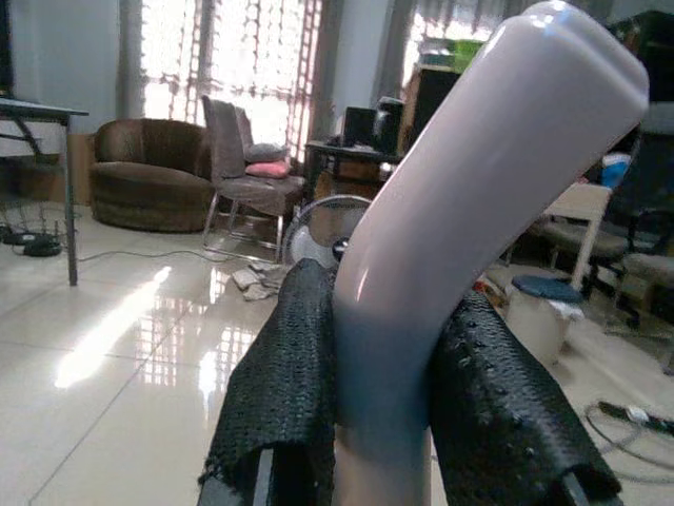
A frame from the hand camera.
[request] camera to the pale dustpan handle at (464, 190) distance pls
(in cm)
[reply] 6.7 centimetres
[request] What is the depth value of the surface at (424, 260) in cm?
[reply] 7.0 centimetres
[request] Depth check: which is nearer the camera, the surface at (144, 389) or the surface at (160, 338)?
[reply] the surface at (144, 389)
[request] Measure how far the surface at (424, 260) and the pale dustpan handle at (464, 190) are from each other. (in cm)
[reply] 1.3 centimetres
[request] how far away is the surface at (511, 202) from the camera in this shot
(in cm)
[reply] 6.7 centimetres
[request] Is the surface at (531, 117) more distant from the camera than 3.6 centimetres? Write 1 for yes and 0 for no.
[reply] 1
[request] Of the two, the surface at (575, 152) and the surface at (21, 410), which is closest to the camera?
[reply] the surface at (575, 152)
